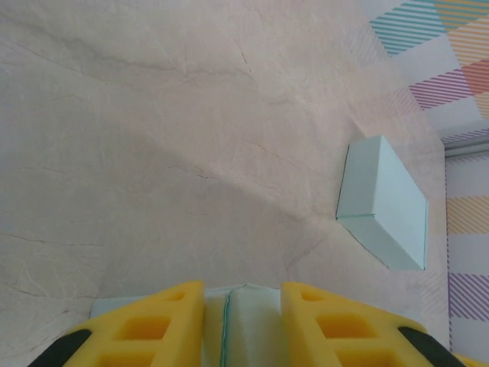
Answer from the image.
Would lining up on the pale teal paper box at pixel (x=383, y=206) mean heading right? Format: JSON
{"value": true}
How far forward of the tool tip is the pale teal paper box, along the tool axis (inches)? Format: JSON
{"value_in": 8.0}
